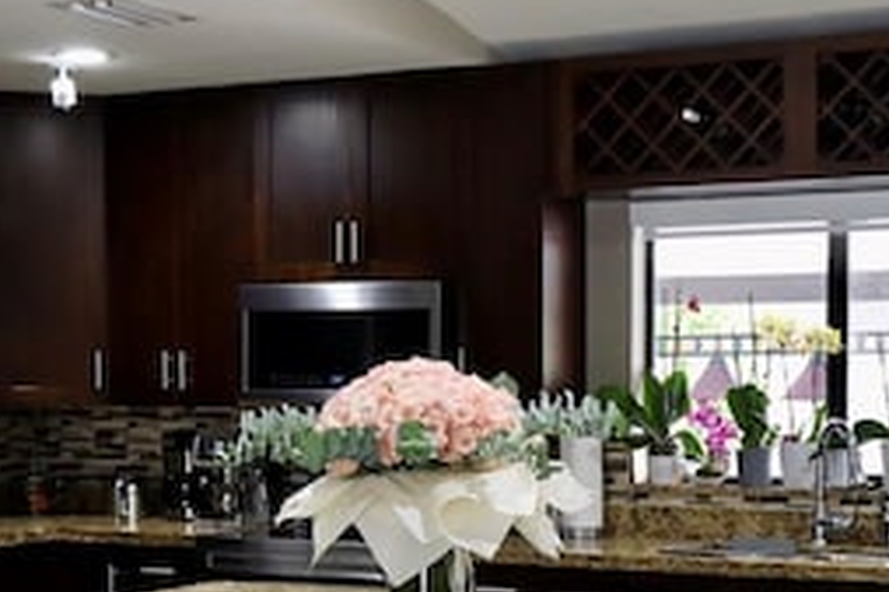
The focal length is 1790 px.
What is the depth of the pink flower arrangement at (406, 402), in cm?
327.9
